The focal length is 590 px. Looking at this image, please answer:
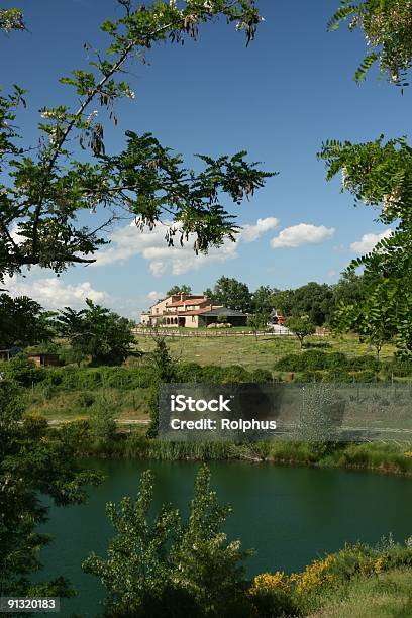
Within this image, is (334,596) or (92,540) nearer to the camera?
(334,596)

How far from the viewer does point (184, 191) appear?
13.4ft

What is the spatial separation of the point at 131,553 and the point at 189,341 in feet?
150

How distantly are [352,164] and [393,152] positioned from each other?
0.77 ft

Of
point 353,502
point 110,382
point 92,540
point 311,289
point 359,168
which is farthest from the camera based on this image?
point 311,289

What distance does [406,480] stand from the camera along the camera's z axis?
24672 millimetres

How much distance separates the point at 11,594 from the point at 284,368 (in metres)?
31.1

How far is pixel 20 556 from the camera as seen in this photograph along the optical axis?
8.93 meters

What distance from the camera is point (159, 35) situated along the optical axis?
381 centimetres

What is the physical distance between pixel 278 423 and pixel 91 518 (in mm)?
12159

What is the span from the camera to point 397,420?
2923 centimetres

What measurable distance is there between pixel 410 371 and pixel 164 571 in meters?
29.0

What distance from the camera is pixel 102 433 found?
1195 inches

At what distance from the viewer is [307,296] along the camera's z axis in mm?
77375

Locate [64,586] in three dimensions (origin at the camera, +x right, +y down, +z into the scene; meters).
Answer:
(-2.28, 4.45, 9.44)

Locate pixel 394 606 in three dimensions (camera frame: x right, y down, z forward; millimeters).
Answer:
(2677, 4226, 8352)

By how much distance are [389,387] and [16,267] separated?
3020 cm

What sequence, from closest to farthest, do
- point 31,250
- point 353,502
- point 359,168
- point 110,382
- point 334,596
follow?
point 359,168, point 31,250, point 334,596, point 353,502, point 110,382

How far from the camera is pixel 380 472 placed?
2589 centimetres

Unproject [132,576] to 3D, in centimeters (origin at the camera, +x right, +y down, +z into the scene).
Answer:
(-132, 481, 1058)

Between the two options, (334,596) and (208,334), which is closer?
(334,596)

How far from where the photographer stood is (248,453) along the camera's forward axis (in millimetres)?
28656

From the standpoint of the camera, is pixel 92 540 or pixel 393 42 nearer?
pixel 393 42
